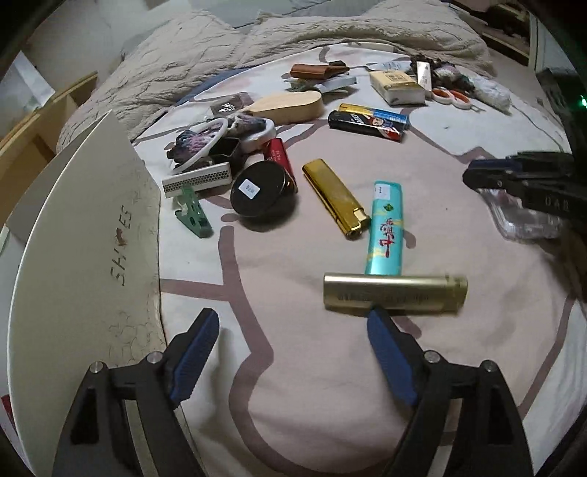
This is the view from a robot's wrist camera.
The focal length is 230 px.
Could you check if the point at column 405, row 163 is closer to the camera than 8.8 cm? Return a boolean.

False

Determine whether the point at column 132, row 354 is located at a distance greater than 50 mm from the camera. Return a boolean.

True

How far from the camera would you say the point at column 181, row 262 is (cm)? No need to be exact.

Estimated at 16 cm.

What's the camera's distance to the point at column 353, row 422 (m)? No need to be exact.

Close to 0.09 m.

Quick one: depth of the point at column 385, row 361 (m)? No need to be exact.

I'd estimate 0.09 m.

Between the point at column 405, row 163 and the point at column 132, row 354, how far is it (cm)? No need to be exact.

Estimated: 24 cm.

